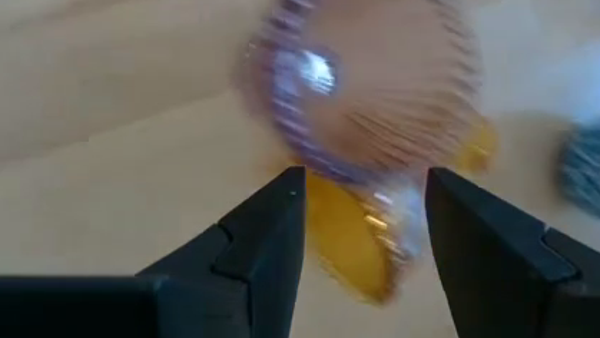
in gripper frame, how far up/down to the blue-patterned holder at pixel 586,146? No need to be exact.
down by 6cm

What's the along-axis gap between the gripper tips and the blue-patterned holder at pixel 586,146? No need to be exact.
15cm

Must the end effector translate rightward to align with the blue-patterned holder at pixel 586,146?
yep

